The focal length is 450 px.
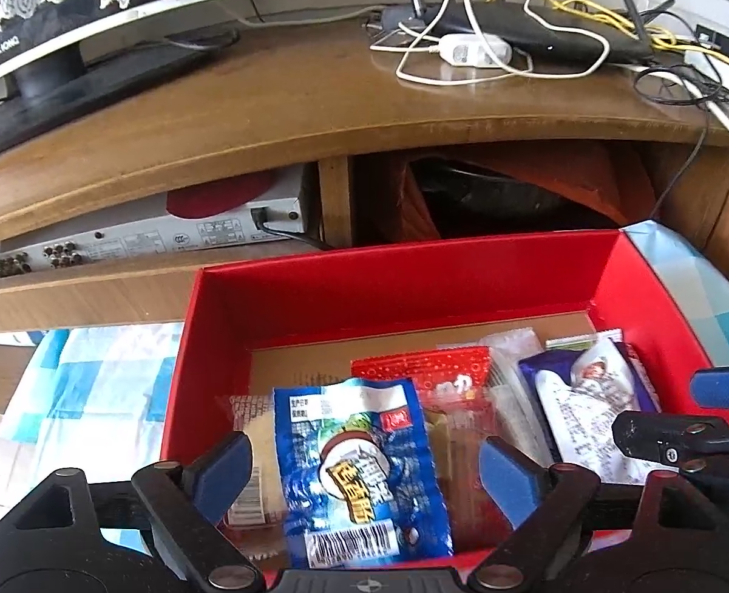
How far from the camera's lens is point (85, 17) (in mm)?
343

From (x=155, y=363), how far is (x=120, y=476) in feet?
0.296

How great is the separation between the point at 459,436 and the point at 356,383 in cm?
5.4

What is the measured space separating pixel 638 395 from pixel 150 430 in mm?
297

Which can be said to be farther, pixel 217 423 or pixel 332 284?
pixel 332 284

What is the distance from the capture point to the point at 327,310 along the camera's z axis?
28.7cm

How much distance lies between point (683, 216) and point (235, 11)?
25.49 inches

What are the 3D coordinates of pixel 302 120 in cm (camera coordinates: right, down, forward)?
(-3.8, -11.0, 26.7)

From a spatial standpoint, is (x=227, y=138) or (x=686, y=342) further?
(x=227, y=138)

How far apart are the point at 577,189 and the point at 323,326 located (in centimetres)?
25.1

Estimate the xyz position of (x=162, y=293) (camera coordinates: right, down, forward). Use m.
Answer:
(-0.147, -0.005, 0.309)

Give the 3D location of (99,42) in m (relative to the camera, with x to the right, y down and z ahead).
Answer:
(-0.400, -0.399, 0.526)

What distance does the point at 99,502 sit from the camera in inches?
3.08

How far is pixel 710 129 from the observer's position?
0.275 m

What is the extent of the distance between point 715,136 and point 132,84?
1.749 feet

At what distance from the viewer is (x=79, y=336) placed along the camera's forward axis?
328 mm

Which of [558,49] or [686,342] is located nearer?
[686,342]

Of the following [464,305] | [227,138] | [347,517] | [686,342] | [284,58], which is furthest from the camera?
[284,58]

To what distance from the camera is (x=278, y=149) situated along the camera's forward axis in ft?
0.823

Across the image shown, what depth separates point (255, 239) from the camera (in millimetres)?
331

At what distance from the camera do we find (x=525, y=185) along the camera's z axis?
0.389 m

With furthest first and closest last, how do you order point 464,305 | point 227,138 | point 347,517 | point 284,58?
point 284,58, point 464,305, point 227,138, point 347,517

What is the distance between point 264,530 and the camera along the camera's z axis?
0.580 ft
